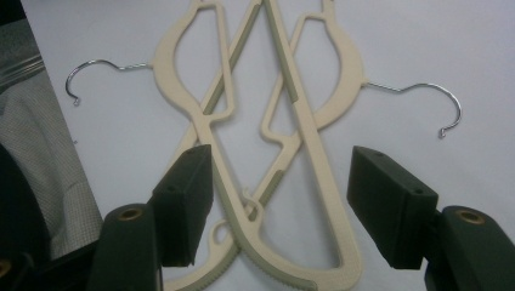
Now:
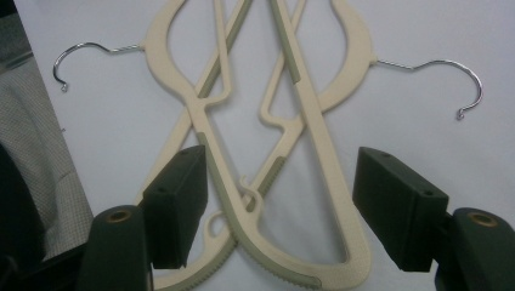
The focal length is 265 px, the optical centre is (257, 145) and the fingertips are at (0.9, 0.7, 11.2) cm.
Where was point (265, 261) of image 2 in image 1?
[266, 266]
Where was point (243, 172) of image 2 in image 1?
[245, 184]
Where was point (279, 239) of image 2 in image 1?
[279, 246]
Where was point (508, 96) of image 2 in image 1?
[484, 117]
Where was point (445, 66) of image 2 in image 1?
[428, 88]
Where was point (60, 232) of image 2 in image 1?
[66, 240]
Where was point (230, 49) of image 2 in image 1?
[232, 69]
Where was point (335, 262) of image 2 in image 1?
[330, 267]
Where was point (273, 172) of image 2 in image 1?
[273, 185]
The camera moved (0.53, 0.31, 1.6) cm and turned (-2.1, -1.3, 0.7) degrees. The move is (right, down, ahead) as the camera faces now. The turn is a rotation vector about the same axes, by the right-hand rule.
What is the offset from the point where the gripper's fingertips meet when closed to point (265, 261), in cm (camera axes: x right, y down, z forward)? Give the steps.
In image 1: (266, 266)
Lens distortion: small
Corrected for the turn = (266, 266) rotated by (2.1, 1.3, -0.7) degrees = (273, 254)
Parallax in x = 273 − 265 = 8 px, too small to triangulate
Depth by eye ≈ 14.3 cm
Right of the camera = (x − centre x) × depth ÷ focal length = (265 − 257) × 14.3 ÷ 265 = 0.4 cm
Down from the camera = (y − centre y) × depth ÷ focal length = (261 − 145) × 14.3 ÷ 265 = 6.3 cm
Offset = (right, down, depth) − fingertips = (0.4, 6.3, 14.3) − (0.9, 0.7, 11.2) = (-0.5, 5.6, 3.1) cm
Between the fingers? no
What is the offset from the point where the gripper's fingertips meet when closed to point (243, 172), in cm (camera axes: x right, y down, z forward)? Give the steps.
In image 1: (245, 184)
Lens distortion: small
Corrected for the turn = (245, 184) rotated by (2.1, 1.3, -0.7) degrees = (251, 174)
Parallax in x = 251 − 243 = 8 px, too small to triangulate
Depth by eye ≈ 17.6 cm
Right of the camera = (x − centre x) × depth ÷ focal length = (243 − 257) × 17.6 ÷ 265 = -0.9 cm
Down from the camera = (y − centre y) × depth ÷ focal length = (172 − 145) × 17.6 ÷ 265 = 1.8 cm
Offset = (right, down, depth) − fingertips = (-0.9, 1.8, 17.6) − (0.9, 0.7, 11.2) = (-1.8, 1.1, 6.4) cm
Between the fingers? no
